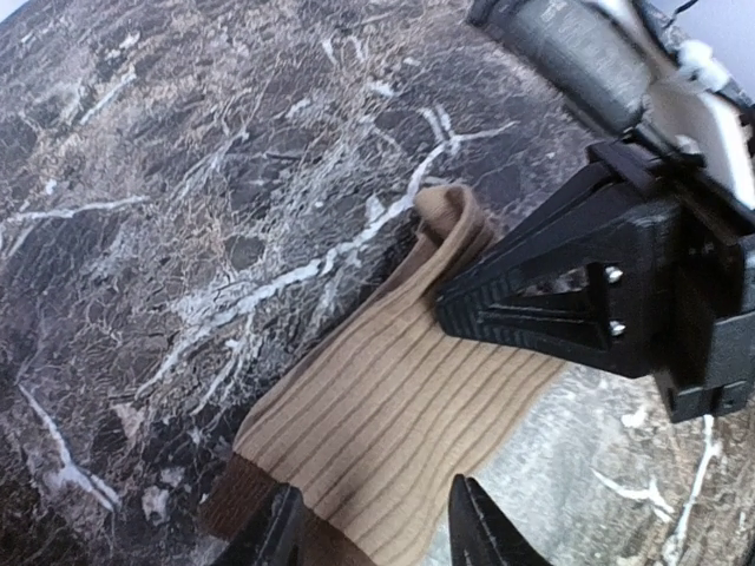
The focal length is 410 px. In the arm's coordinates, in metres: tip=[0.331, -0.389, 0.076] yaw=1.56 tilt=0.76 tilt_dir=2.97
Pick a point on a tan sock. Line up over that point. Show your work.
Tan sock: pixel (396, 406)
Spot straight below the gripper: (359, 476)
Gap right in the picture: about 0.014 m
Gap up in the picture: about 0.024 m
Picture right, in the arm's axes = (cos(yaw), sin(yaw)) = (cos(1.56), sin(1.56)) = (0.011, 1.000)
Picture up, in the arm's axes = (-sin(yaw), cos(yaw)) = (-1.000, 0.011)
Move = gap right * picture right + gap up * picture up = 0.014 * (0.011, 1.000) + 0.024 * (-1.000, 0.011) = (-0.024, 0.014) m
Goal = tip + move = (0.331, -0.389) + (-0.024, 0.014) = (0.307, -0.375) m
Distance to move = sqrt((-0.024)^2 + 0.014^2) = 0.028 m
Lined up before the move (within 0.02 m)? 0.028 >= 0.02, so no
